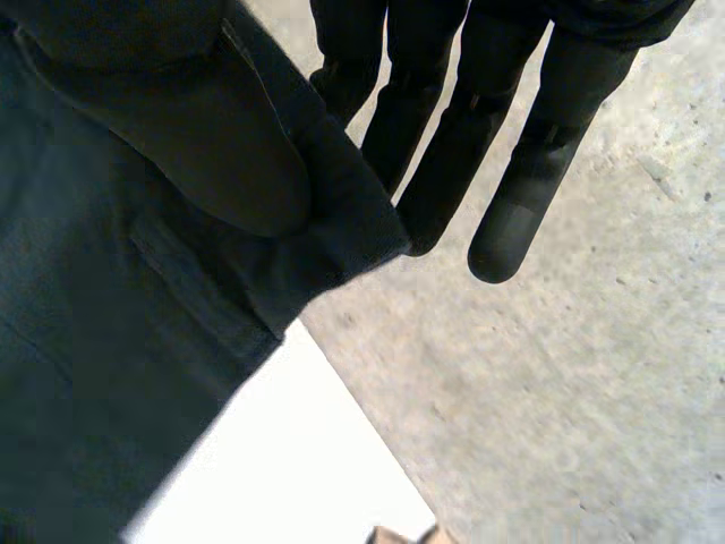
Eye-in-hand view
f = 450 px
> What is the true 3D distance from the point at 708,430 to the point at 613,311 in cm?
19.8 cm.
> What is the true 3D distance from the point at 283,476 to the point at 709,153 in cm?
67.8 cm.
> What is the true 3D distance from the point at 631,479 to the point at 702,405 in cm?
14.4 cm.
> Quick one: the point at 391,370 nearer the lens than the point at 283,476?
No.
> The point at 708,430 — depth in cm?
60.1 cm.
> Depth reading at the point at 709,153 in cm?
58.4 cm.
